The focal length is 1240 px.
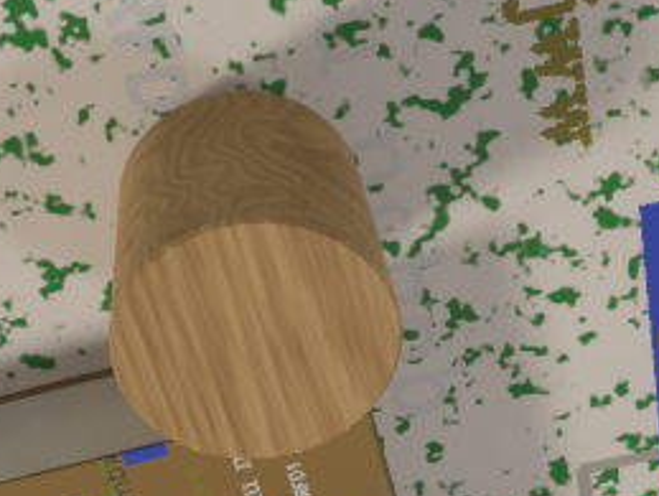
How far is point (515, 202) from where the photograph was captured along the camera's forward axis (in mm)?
256

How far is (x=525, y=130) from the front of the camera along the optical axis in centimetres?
24.8

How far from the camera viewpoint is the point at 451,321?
270 millimetres

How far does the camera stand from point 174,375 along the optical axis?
20.7cm

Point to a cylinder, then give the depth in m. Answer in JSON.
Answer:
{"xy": [250, 281], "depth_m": 0.199}

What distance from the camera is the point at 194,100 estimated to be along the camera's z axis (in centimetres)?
23.5

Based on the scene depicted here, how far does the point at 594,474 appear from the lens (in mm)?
297

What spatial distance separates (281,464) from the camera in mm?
247
